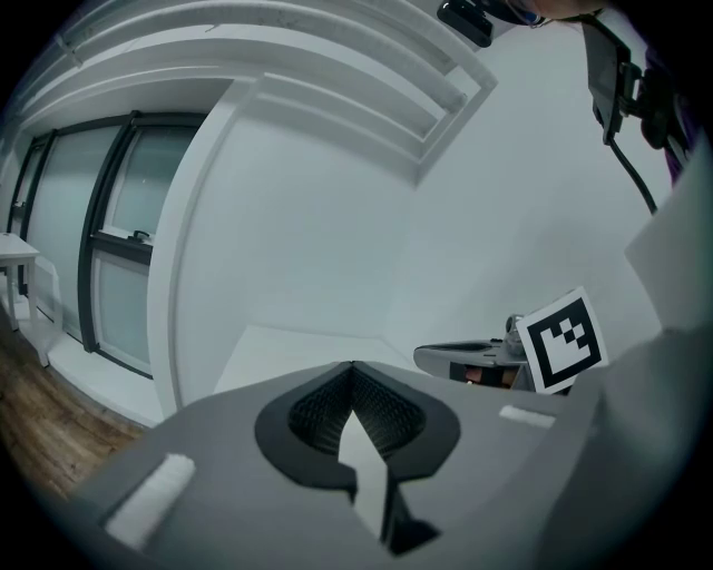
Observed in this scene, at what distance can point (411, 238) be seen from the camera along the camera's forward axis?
2.550ft

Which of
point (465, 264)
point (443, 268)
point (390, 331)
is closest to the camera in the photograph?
point (465, 264)

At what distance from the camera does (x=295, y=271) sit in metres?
0.642

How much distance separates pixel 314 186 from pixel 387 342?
768 mm

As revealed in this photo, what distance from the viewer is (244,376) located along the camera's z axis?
1.015 ft

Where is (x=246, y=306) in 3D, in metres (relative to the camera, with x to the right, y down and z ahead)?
(-0.422, 0.090, 0.583)

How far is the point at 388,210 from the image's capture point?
2.518ft

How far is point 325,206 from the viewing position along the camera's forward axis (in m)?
0.655

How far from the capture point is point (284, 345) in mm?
509

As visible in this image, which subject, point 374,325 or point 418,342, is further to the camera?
point 374,325

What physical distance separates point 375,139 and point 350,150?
0.583ft

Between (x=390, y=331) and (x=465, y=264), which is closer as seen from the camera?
(x=465, y=264)

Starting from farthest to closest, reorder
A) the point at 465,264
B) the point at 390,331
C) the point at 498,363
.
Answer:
the point at 390,331 → the point at 465,264 → the point at 498,363

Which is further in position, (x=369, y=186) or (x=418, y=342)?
(x=369, y=186)

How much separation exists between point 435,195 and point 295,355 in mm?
860

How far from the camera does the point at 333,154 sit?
636 millimetres

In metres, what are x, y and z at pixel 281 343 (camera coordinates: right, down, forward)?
(-0.247, 0.200, 0.516)

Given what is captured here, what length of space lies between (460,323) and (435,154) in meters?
0.864

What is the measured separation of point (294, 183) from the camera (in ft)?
1.955

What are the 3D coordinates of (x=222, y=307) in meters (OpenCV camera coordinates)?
(-0.514, 0.094, 0.546)

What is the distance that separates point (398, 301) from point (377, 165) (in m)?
0.671

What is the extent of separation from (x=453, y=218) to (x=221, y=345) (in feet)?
3.446

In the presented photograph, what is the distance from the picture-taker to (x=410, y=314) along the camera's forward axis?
0.679 meters
